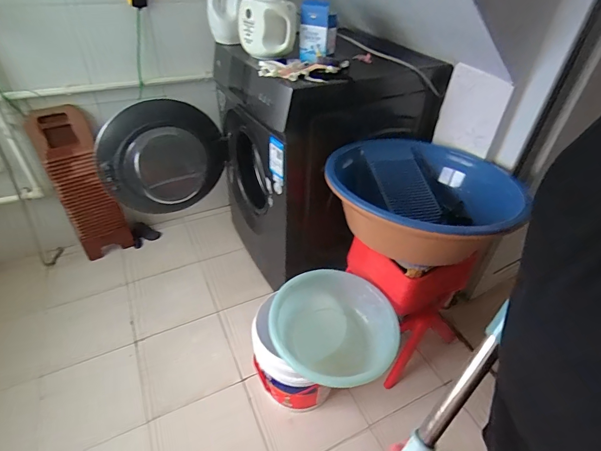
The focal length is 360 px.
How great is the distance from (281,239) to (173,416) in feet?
2.296

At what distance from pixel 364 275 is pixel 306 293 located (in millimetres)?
190

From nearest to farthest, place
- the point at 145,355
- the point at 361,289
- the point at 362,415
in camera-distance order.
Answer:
1. the point at 361,289
2. the point at 362,415
3. the point at 145,355

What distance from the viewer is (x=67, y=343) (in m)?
1.382

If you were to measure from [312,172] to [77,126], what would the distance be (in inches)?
39.30

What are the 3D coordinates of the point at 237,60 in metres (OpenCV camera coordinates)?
(-0.207, -0.544, 1.183)

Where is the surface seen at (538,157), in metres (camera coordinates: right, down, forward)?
(0.700, -0.200, 1.056)

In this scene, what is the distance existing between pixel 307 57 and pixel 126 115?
0.644 m

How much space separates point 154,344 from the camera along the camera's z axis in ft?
4.282

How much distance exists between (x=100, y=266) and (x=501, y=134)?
166.6cm

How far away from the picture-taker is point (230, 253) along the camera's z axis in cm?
170.6

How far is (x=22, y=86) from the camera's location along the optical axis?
152.4 centimetres

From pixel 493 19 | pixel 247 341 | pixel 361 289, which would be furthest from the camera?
pixel 247 341

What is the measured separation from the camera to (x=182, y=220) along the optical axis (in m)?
1.885

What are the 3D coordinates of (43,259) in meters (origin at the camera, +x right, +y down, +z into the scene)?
(-1.166, 0.152, 1.625)

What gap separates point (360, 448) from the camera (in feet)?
3.449

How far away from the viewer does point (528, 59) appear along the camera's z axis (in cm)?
87.8

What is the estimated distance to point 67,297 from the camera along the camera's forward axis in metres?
1.486

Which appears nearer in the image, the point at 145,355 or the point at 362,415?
the point at 362,415

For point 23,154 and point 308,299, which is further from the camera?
point 23,154

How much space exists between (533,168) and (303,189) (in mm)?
699

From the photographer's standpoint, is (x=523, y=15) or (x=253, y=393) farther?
(x=253, y=393)

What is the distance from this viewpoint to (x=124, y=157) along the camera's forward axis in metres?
1.319
